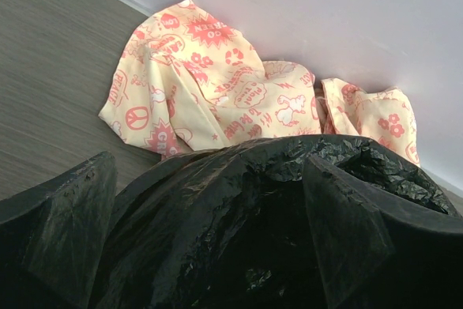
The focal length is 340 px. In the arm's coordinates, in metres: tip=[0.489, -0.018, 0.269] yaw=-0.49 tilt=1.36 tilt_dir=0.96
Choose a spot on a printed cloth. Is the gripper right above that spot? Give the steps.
Printed cloth: at (198, 97)
Where the gripper would land: (99, 232)
Error right in the image ~ 0.077 m
Error up in the image ~ 0.142 m
Image right, in the arm's axes = (cos(yaw), sin(yaw)) = (cos(-0.49), sin(-0.49)) = (0.882, -0.471)
Image up, in the arm's axes = (-sin(yaw), cos(yaw)) = (0.471, 0.882)
Move = error right * image right + error up * image up = 0.077 * (0.882, -0.471) + 0.142 * (0.471, 0.882) = (0.135, 0.089) m
New position = tip + move = (0.489, -0.018) + (0.135, 0.089) = (0.624, 0.071) m
Distance to move = sqrt(0.135**2 + 0.089**2) = 0.162 m
Lined up (within 0.02 m)? 0.162 >= 0.02, so no
